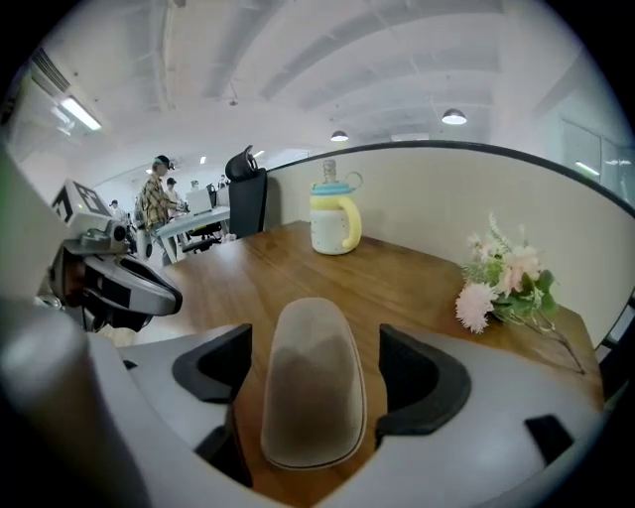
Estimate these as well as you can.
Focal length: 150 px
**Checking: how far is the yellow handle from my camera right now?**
I'd estimate 0.275 m.

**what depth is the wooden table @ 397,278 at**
Around 0.260 m.

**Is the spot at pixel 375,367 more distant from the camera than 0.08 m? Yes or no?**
Yes.

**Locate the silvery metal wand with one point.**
I don't see any silvery metal wand in this image.

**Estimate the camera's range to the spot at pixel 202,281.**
Close to 0.297 m.

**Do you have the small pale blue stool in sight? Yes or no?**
No.

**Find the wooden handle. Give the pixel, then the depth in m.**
I can't answer that: there isn't a wooden handle in the photo.

